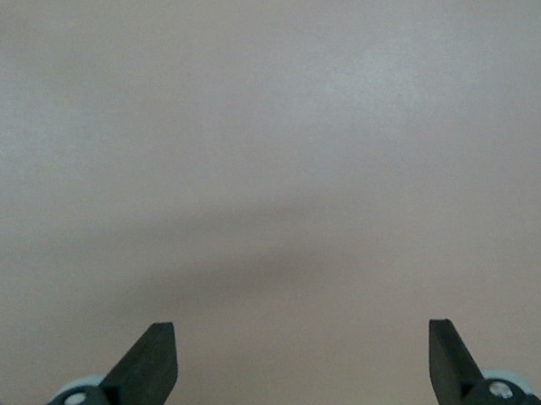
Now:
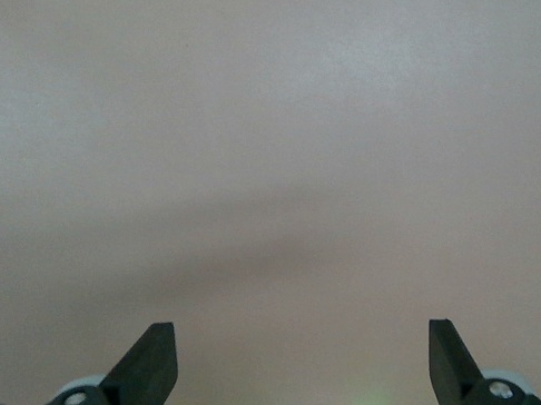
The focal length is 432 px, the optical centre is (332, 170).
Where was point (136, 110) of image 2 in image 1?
[137, 139]
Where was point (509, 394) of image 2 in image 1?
on the gripper
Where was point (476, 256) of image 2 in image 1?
[483, 288]
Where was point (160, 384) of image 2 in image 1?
on the gripper
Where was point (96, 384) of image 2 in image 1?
on the gripper
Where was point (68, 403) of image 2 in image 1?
on the gripper
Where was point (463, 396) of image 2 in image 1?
on the gripper
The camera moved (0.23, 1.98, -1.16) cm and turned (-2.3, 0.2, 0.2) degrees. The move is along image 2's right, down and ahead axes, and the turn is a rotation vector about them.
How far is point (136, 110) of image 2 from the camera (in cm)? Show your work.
In image 1: (137, 139)
Lens distortion: small
With the camera's turn undone = (137, 139) rotated by (2.3, -0.2, -0.2) degrees = (134, 122)
Parallax in y = 122 - 110 = 12 px
Pixels from centre = 122 - 170 = -48 px
Depth = (focal length * move down - pixels from centre * move ahead) / parallax = (432 * 1.98 - (-48) * (-1.16)) / 12 = (855.36 - 55.68) / 12 = 799.68 / 12 = 66.6 cm
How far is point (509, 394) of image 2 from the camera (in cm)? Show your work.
In image 1: it moves with the camera, so can't triangulate
Depth ≈ 10.2 cm
